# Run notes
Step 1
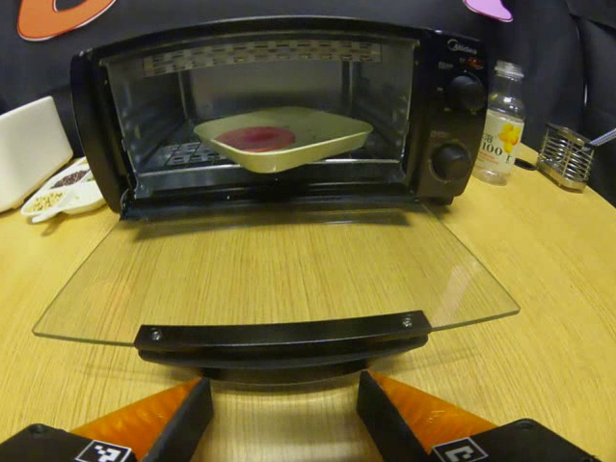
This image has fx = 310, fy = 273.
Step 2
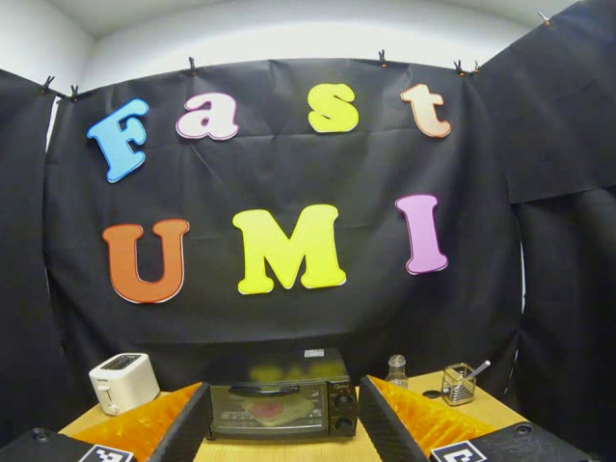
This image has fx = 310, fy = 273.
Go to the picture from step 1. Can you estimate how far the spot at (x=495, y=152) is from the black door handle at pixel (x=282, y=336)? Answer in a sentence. The segment joining the black door handle at pixel (x=282, y=336) and the spot at (x=495, y=152) has a length of 34.8cm.
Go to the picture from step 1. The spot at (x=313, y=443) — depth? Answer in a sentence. Along the camera's viewing axis, the spot at (x=313, y=443) is 11.1cm out.
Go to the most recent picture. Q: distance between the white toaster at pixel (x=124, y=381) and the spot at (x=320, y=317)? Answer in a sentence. Taking depth into account, the white toaster at pixel (x=124, y=381) and the spot at (x=320, y=317) are 61.1cm apart.
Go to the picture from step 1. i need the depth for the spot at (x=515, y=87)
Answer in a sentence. The distance from the camera to the spot at (x=515, y=87) is 27.4cm.
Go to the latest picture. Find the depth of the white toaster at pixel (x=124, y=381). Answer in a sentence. The distance between the camera and the white toaster at pixel (x=124, y=381) comes out to 58.7cm.
